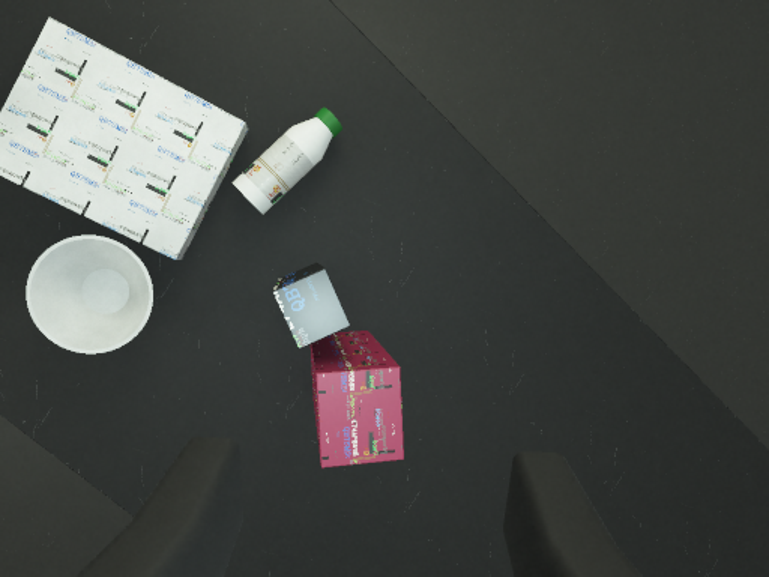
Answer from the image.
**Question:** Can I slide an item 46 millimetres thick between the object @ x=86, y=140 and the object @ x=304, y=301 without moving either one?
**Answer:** yes

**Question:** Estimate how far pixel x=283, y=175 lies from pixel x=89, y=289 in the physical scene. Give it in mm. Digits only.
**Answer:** 235

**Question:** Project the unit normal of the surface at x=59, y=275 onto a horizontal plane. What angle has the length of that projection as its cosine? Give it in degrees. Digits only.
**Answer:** 35

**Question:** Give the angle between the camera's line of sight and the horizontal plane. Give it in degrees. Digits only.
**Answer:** 80

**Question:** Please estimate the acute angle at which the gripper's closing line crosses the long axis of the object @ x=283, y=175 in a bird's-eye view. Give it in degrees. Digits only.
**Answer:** 46

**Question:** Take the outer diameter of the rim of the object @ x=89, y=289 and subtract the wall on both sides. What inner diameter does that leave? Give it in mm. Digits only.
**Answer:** 108

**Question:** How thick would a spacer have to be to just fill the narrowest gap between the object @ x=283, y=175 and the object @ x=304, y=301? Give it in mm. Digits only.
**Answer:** 69

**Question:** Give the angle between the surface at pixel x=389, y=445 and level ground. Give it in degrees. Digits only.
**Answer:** 0

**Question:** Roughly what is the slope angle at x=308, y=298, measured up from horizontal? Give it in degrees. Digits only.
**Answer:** 0

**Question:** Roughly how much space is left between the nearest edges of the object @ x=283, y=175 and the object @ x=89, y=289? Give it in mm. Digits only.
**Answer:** 117

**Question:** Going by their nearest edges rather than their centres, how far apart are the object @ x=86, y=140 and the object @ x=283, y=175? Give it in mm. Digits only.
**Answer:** 13

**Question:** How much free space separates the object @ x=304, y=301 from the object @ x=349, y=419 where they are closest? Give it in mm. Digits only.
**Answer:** 20

